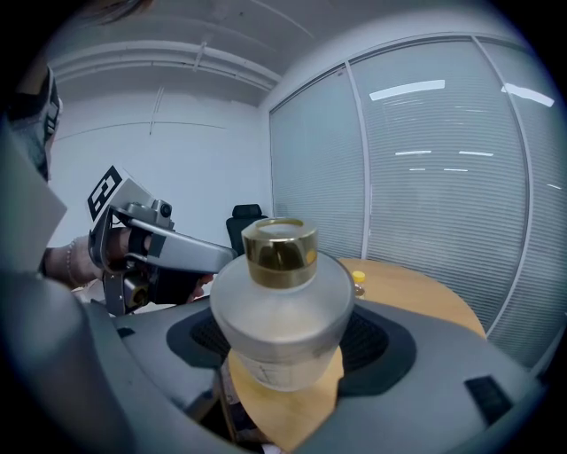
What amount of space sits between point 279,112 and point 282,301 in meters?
1.899

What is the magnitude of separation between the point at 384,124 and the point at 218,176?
1634 millimetres

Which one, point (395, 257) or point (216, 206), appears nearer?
point (395, 257)

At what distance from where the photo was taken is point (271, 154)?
60.21 inches

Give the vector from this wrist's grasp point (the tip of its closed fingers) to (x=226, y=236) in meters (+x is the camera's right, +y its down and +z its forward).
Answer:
(-0.709, 0.047, 1.434)

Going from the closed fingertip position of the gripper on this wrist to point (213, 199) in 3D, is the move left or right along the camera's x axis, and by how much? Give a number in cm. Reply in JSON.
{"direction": "left", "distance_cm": 82.1}

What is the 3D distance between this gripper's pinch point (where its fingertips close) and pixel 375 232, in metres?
0.978

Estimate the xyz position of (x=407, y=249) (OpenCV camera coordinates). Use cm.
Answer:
(78.8, 13.9, 68.3)

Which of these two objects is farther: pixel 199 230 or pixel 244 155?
pixel 244 155

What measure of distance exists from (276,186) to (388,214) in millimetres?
1185

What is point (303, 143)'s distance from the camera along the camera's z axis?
116.7 centimetres

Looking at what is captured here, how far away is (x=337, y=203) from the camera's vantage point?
3.377 ft

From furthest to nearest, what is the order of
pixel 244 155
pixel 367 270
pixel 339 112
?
pixel 244 155, pixel 339 112, pixel 367 270

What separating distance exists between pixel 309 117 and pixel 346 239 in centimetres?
118.4

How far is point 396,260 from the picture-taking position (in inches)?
29.12

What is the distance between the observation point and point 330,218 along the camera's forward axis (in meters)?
1.101

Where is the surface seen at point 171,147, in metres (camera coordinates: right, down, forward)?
(-1.218, -0.861, 1.039)

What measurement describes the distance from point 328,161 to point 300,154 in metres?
0.329

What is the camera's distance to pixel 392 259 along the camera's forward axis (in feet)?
2.489

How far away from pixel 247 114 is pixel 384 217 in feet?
6.599

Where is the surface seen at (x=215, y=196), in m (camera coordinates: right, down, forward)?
(-0.802, -0.365, 1.414)

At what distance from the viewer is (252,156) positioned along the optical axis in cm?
159.6

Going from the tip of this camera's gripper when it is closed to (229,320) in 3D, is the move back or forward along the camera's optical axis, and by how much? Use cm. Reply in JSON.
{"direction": "back", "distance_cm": 4.8}

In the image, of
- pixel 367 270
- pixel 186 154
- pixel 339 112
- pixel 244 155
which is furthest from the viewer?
pixel 244 155

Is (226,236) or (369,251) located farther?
(226,236)

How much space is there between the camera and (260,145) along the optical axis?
1607mm

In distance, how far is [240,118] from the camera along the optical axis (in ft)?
4.659
